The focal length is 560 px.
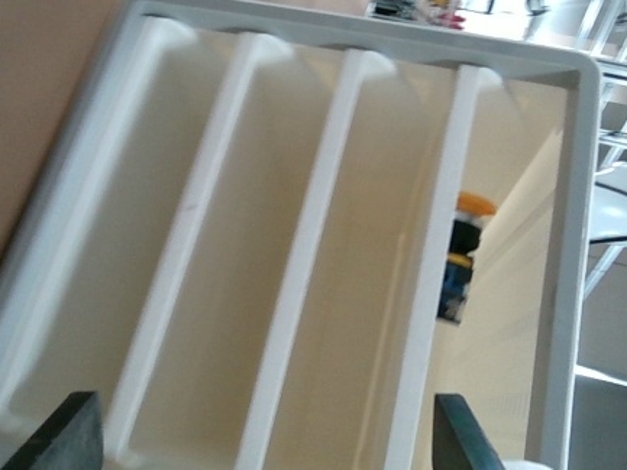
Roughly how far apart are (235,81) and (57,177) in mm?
115

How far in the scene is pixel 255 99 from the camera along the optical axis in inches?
13.94

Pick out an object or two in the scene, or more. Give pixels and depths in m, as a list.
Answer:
- drawer [516, 295]: 0.375 m

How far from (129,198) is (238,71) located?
0.103m

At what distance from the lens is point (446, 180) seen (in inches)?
11.73

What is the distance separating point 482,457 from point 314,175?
0.687 feet

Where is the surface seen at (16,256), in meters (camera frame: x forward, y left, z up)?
(0.295, 0.158, -0.012)

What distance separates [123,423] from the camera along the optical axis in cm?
27.2

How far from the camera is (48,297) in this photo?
0.300m

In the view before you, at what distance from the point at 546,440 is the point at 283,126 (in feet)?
0.905

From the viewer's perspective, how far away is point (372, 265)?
62.3 cm

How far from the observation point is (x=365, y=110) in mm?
389

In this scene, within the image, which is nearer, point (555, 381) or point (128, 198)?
point (555, 381)

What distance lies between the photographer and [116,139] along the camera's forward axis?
1.086 feet

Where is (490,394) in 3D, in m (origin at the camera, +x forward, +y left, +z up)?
(0.356, -0.110, -0.099)

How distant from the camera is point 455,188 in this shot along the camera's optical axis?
11.68 inches

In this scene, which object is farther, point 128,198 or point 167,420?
point 128,198
